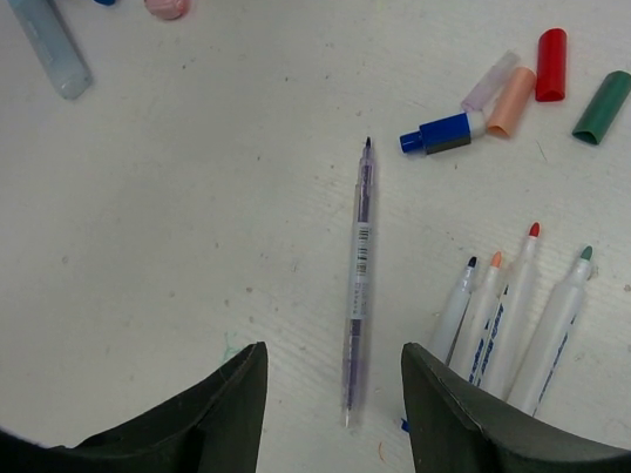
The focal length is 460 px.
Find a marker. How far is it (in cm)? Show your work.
Position in the image: (556, 325)
Endpoints: (540, 322), (570, 335)
Size in the image = √((570 − 540)² + (335 − 322)²) = 33 px
True size ≈ 1.5 cm
Depth = focal length × true size ÷ size in the image = 460 × 1.5 ÷ 33 = 20.9 cm
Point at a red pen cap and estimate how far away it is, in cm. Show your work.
Position in the image: (554, 44)
Endpoints: (549, 102), (553, 28)
Size in the image = √((553 − 549)² + (102 − 28)²) = 74 px
True size ≈ 3.4 cm
Depth = focal length × true size ÷ size in the image = 460 × 3.4 ÷ 74 = 21.1 cm
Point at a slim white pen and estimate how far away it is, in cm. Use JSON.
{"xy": [467, 355], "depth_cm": 21.4}
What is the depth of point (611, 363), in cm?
20.0
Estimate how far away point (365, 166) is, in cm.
23.7
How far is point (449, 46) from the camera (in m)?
0.23
